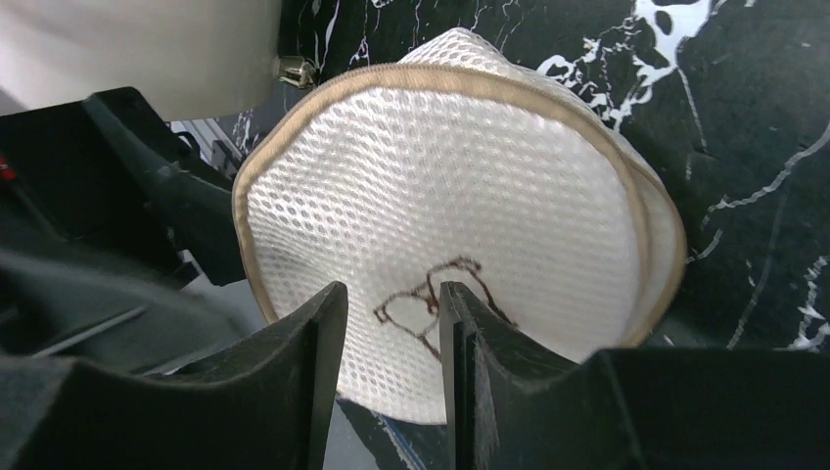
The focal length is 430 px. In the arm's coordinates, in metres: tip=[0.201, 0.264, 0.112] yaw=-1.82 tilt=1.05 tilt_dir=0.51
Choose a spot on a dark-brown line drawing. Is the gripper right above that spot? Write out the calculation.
Dark-brown line drawing: at (462, 263)
Going straight down, the gripper lands at: (424, 280)
Offset right in the picture ~ 0.012 m
Offset up in the picture ~ 0.007 m
Picture right, in the arm's axes = (cos(yaw), sin(yaw)) = (cos(-1.82), sin(-1.82)) = (-0.247, -0.969)
Picture up, in the arm's axes = (-sin(yaw), cos(yaw)) = (0.969, -0.247)
Move = offset right * picture right + offset up * picture up = 0.012 * (-0.247, -0.969) + 0.007 * (0.969, -0.247) = (0.004, -0.013) m
Target = tip + move = (0.201, 0.264) + (0.004, -0.013) = (0.205, 0.251) m
Distance to move = sqrt(0.004**2 + (-0.013)**2) = 0.014 m
Lined up (within 0.02 m)? 0.014 < 0.02, so yes
